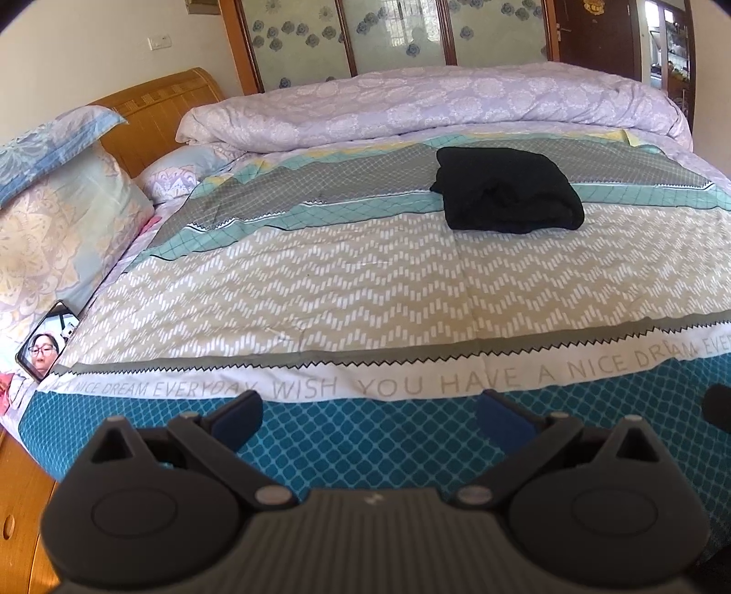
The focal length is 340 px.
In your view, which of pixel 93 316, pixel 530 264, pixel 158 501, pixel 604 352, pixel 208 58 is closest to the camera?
pixel 158 501

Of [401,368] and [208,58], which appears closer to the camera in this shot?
[401,368]

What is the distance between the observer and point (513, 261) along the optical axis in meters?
0.383

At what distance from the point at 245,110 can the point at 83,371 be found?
1030mm

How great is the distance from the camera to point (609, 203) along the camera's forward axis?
1.470 ft

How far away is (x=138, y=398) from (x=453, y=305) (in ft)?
1.222

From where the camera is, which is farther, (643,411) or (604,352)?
(604,352)

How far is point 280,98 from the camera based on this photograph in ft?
3.988

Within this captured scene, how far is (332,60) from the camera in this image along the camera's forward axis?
174.0 cm

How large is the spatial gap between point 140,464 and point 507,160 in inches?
20.81

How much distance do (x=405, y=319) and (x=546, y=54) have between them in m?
2.280

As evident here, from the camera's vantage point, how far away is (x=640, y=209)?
0.425 meters

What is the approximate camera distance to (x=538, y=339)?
0.290m

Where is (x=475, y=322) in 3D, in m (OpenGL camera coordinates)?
(0.099, -0.007, -0.321)

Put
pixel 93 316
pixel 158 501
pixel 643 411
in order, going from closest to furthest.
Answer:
pixel 158 501 → pixel 643 411 → pixel 93 316

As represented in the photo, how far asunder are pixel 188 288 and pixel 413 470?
42.5 centimetres

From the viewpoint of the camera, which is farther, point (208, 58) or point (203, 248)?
point (208, 58)

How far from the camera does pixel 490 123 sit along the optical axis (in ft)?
2.848

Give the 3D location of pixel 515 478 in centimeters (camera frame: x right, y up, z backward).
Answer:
(3.0, -3.5, -6.2)

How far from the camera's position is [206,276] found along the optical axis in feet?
1.570

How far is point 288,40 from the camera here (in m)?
1.640

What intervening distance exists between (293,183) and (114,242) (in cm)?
45.3

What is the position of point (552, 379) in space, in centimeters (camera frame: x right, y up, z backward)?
(15.0, -5.4, -25.5)
